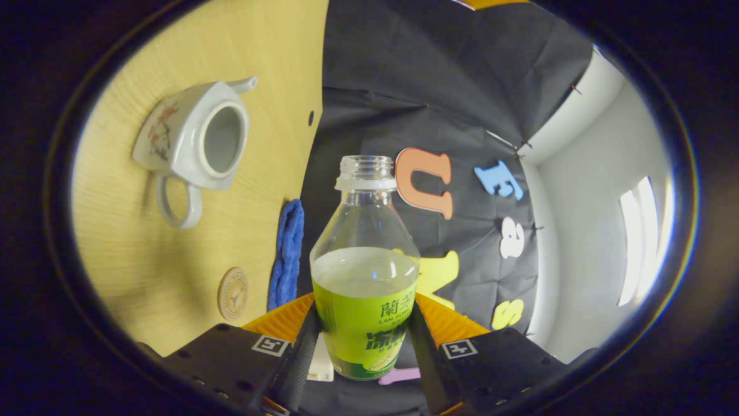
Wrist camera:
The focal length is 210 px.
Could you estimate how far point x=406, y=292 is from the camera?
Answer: 97mm
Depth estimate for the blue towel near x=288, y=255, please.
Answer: 440mm
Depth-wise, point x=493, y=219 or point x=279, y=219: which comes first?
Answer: point x=279, y=219
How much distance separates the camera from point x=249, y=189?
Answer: 300mm
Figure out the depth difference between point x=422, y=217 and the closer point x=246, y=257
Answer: 512mm
